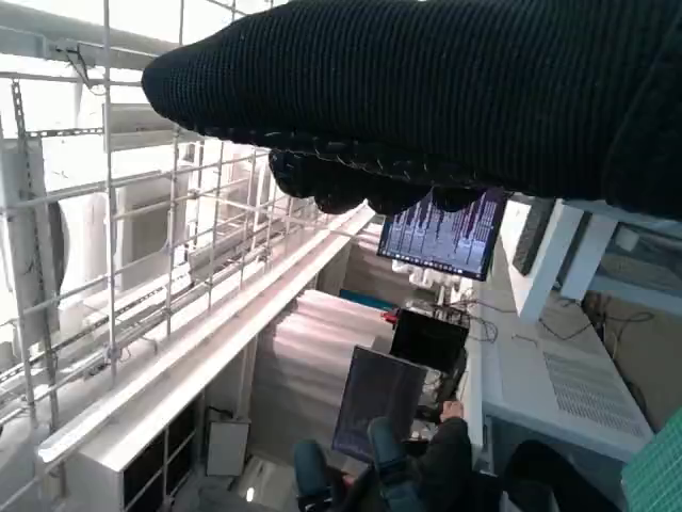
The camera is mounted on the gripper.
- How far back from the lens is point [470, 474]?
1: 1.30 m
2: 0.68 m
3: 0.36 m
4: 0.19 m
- 1
